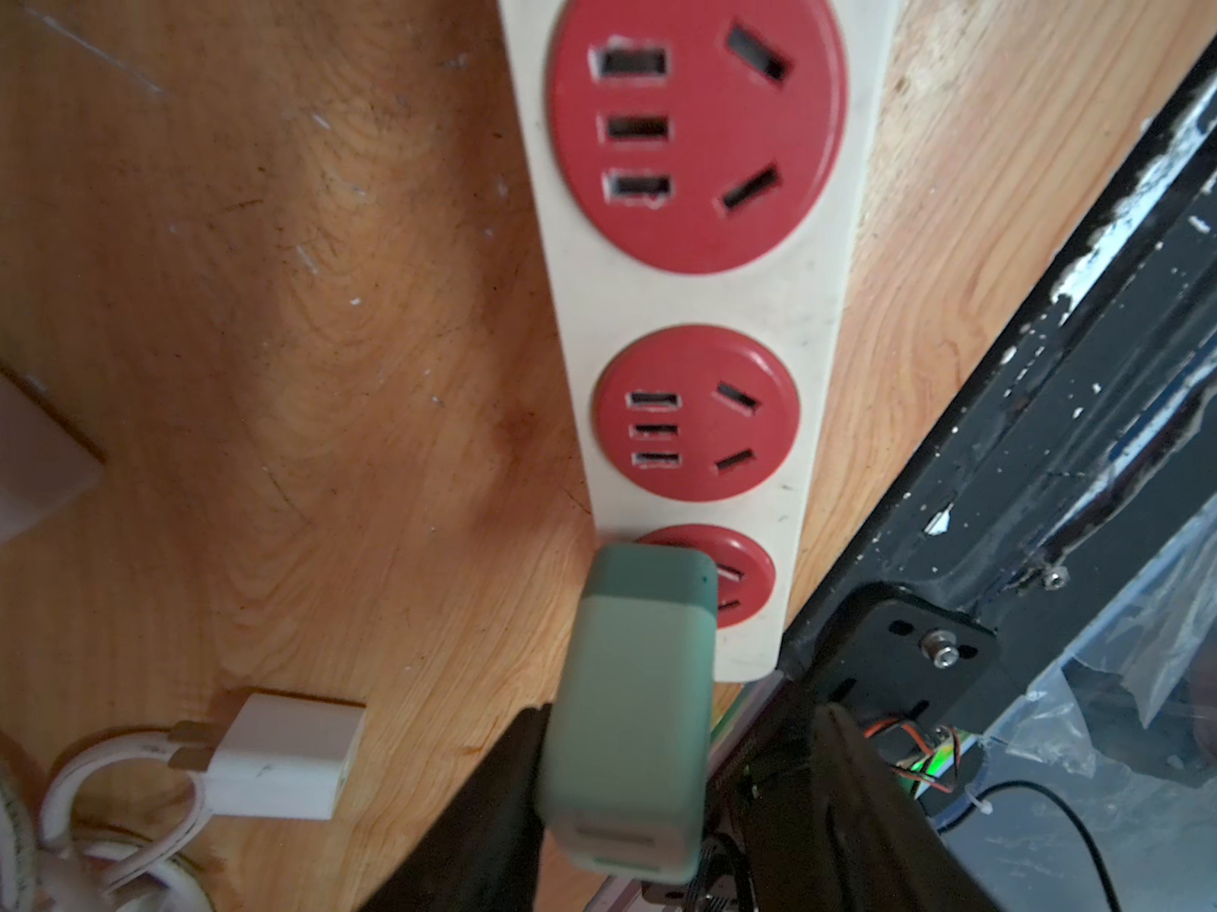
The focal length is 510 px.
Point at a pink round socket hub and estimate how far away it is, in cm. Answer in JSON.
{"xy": [695, 102], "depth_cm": 5.8}
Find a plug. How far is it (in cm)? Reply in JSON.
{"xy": [274, 771], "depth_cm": 15.2}
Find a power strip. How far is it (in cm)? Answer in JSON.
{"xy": [776, 299], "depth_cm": 7.3}
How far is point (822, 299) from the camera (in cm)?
7.2
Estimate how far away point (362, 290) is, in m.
0.12
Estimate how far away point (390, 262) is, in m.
0.12
